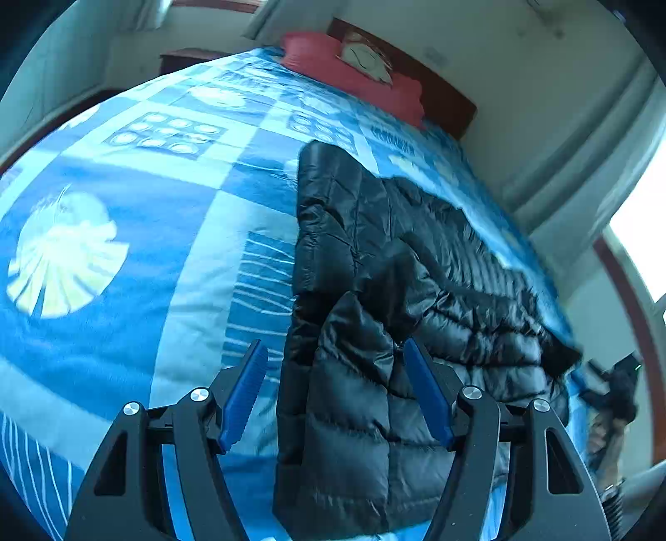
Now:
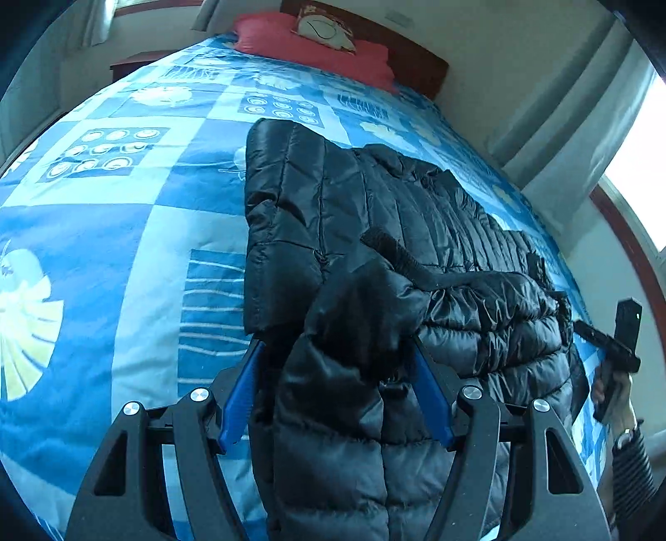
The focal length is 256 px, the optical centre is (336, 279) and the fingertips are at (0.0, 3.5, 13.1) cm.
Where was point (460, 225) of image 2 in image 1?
[463, 254]
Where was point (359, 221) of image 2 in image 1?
[384, 233]
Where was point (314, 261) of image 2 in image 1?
[349, 254]
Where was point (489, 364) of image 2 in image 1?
[474, 357]
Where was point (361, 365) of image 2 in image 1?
[386, 321]
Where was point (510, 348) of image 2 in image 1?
[493, 350]
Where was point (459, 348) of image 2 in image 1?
[453, 336]
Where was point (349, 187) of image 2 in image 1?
[378, 207]
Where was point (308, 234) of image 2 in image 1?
[346, 235]
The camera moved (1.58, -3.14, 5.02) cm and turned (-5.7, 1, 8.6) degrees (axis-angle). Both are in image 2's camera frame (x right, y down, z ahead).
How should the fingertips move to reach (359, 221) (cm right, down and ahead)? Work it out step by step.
Same point in image 1: (384, 233)
Lens distortion: small
Without the rotation = (384, 233) rotated by (5.7, -1, -8.6) degrees = (371, 200)
Parallax in y = 200 - 221 = -21 px
Pixels from centre = 200 - 279 = -79 px
Depth = (focal length * move down - pixels from centre * move ahead) / parallax = (256 * (-3.14) - (-79) * 5.02) / (-21) = (-803.84 - (-396.58)) / (-21) = -407.26 / (-21) = 19.4 cm
Right of the camera = (x - centre x) * depth / focal length = (359 - 336) * 19.4 / 256 = 1.7 cm
Down from the camera = (y - centre y) * depth / focal length = (221 - 279) * 19.4 / 256 = -4.4 cm
From the fingertips = (right, down, depth) - fingertips = (1.7, -4.4, 19.4) - (0.0, 3.5, 13.1) = (1.7, -7.9, 6.3) cm
Between the fingers? no
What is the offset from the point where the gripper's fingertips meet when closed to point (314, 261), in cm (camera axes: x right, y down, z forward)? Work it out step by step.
Same point in image 1: (349, 254)
Lens distortion: small
Without the rotation = (349, 254) rotated by (5.7, -1, -8.6) degrees = (339, 227)
Parallax in y = 227 - 261 = -34 px
Pixels from centre = 227 - 279 = -52 px
Depth = (focal length * move down - pixels from centre * move ahead) / parallax = (256 * (-3.14) - (-52) * 5.02) / (-34) = (-803.84 - (-261.04)) / (-34) = -542.8 / (-34) = 16.0 cm
Right of the camera = (x - centre x) * depth / focal length = (314 - 336) * 16.0 / 256 = -1.4 cm
Down from the camera = (y - centre y) * depth / focal length = (261 - 279) * 16.0 / 256 = -1.1 cm
From the fingertips = (right, down, depth) - fingertips = (-1.4, -1.1, 16.0) - (0.0, 3.5, 13.1) = (-1.4, -4.6, 2.9) cm
Between the fingers? no
